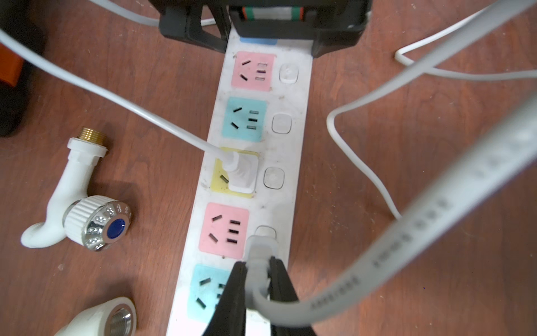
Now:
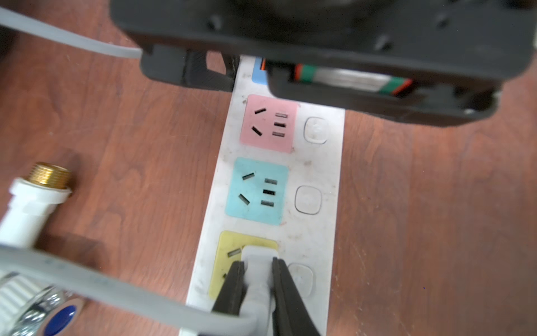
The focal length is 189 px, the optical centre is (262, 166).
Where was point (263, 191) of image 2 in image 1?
[248, 119]
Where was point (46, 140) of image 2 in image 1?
[83, 116]
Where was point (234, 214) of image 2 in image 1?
[227, 136]
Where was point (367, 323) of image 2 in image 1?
[340, 215]
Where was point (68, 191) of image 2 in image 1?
[105, 149]
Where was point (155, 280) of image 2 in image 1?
[178, 205]
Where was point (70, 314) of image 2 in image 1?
[122, 225]
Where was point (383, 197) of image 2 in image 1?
[347, 123]
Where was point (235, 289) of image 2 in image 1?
on the gripper
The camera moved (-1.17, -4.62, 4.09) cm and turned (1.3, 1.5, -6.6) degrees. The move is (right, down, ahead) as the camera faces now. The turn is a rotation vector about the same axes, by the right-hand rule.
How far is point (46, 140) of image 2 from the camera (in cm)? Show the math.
Match in image 1: (83, 116)
Lens distortion: small
Corrected for the turn = (83, 116) rotated by (-1.3, -1.5, 6.6) degrees = (82, 99)
Shift in y = 99 - 140 = -41 px
Pixels from centre = 99 - 166 = -67 px
Depth = (focal length * move down - pixels from centre * move ahead) / shift = (189 * (-4.62) - (-67) * 4.09) / (-41) = (-873.18 - (-274.03)) / (-41) = -599.15 / (-41) = 14.6 cm
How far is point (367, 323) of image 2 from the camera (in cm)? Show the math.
Match in image 1: (340, 215)
Lens distortion: small, but non-square pixels can throw off triangulation
Depth: about 12.5 cm
